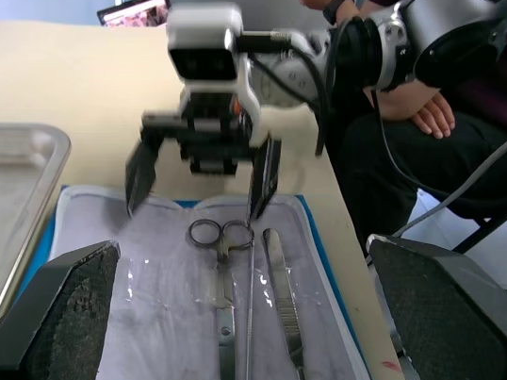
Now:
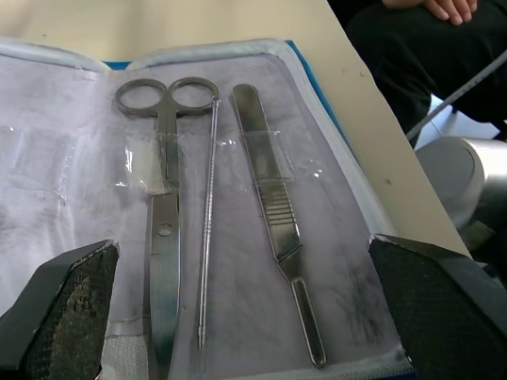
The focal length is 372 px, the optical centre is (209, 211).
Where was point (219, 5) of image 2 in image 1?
hidden
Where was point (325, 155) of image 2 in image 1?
[319, 287]
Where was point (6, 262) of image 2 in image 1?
[137, 344]
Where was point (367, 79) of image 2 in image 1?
[350, 229]
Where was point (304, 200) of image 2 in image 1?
[306, 317]
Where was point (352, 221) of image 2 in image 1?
[333, 333]
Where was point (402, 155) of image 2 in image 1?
[368, 288]
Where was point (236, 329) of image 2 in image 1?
out of view
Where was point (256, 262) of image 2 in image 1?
[277, 355]
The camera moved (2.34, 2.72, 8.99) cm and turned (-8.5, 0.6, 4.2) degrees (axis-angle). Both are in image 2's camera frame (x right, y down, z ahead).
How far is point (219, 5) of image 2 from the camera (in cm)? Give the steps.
Match in image 1: hidden, so can't triangulate
Depth by eye ≈ 22.8 cm
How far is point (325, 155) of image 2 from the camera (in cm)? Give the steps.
Match in image 1: (319, 287)
Lens distortion: small
With the camera's turn undone = (319, 287) rotated by (8.5, -0.6, -4.2) degrees = (316, 223)
Disparity in y = 223 - 155 = 68 px
Pixels from centre = 223 - 211 = 12 px
Depth = (focal length * move down - pixels from centre * move ahead) / disparity = (372 * 2.72 - 12 * 8.99) / 68 = (1011.84 - 107.88) / 68 = 903.96 / 68 = 13.3 cm
